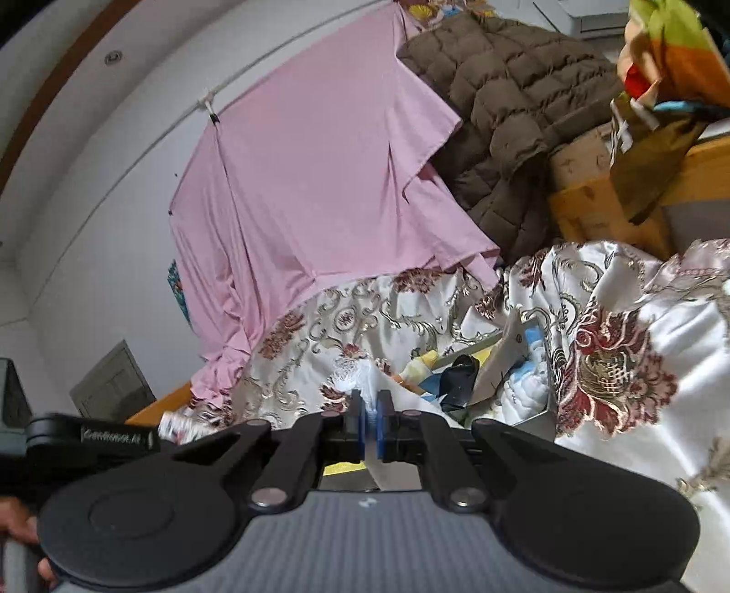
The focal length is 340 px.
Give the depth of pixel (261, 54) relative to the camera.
approx. 42.5in
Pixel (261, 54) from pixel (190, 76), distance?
approx. 15.3in
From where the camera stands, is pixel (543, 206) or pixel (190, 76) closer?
pixel (543, 206)
